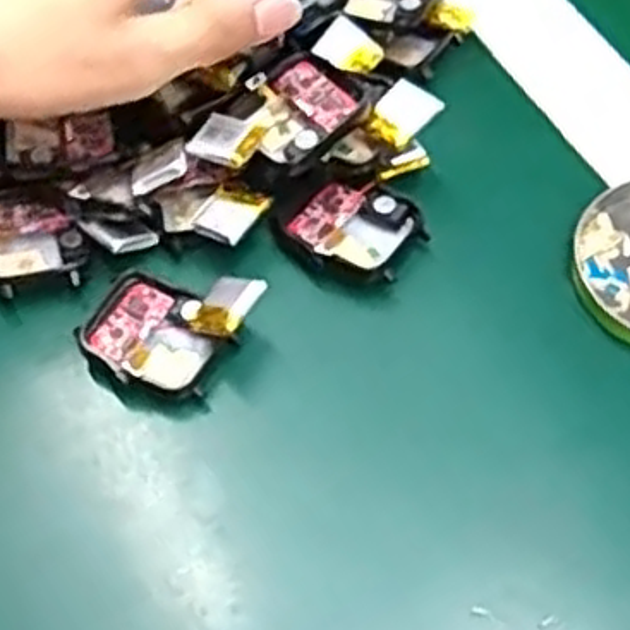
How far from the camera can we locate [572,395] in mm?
337

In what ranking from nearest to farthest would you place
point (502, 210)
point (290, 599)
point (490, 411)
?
point (290, 599) → point (490, 411) → point (502, 210)

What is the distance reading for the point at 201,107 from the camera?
36.5 centimetres

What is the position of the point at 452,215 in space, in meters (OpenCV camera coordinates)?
(0.048, -0.034, 0.373)

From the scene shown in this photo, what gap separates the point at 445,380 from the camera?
13.33 inches

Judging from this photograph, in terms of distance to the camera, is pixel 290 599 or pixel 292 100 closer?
pixel 290 599

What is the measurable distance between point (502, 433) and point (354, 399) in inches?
1.90

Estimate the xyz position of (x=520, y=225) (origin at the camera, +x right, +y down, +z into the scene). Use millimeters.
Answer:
(72, -30, 372)

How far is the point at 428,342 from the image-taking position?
34.7cm

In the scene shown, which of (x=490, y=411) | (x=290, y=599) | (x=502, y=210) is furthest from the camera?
(x=502, y=210)

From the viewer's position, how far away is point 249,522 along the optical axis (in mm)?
310

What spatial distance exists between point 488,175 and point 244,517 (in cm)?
15.6

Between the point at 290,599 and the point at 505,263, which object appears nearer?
the point at 290,599

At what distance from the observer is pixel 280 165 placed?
0.35 metres

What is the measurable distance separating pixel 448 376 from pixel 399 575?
7.1 cm

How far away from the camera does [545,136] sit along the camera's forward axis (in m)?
0.39

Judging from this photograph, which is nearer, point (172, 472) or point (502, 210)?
point (172, 472)

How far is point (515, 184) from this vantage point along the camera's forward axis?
0.38 m

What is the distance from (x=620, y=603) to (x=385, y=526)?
7.2 centimetres

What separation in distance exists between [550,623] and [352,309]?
0.12 metres

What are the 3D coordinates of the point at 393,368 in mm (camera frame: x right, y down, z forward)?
(26, 18, 341)

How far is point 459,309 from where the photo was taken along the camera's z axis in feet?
1.16

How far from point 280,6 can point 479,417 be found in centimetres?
14.7
